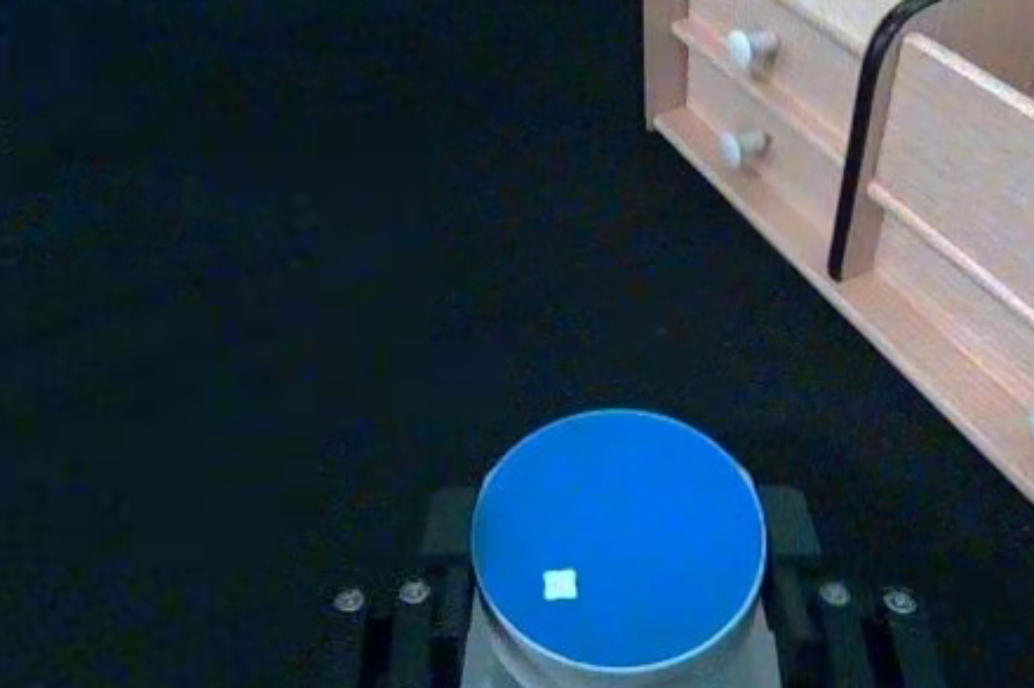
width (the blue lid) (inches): 1.8
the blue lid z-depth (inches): 5.8
